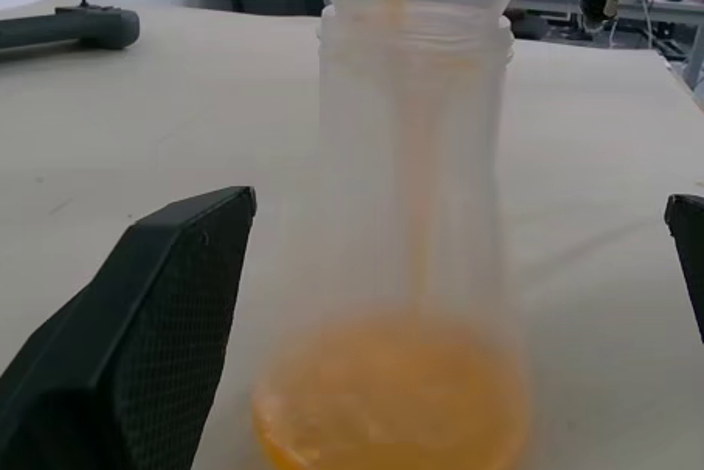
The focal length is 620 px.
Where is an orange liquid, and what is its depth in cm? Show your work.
Location: (393, 414)
Endpoints: (254, 424), (525, 408)
Apparent size = sqrt((525 - 254)^2 + (424 - 408)^2) = 271 px
Actual size: about 9.0 cm
Depth = focal length * actual size / apparent size = 620 * 9.0 / 271 = 20.6 cm
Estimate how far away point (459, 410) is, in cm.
20.3
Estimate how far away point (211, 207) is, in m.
0.085
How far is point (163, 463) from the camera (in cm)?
6.6
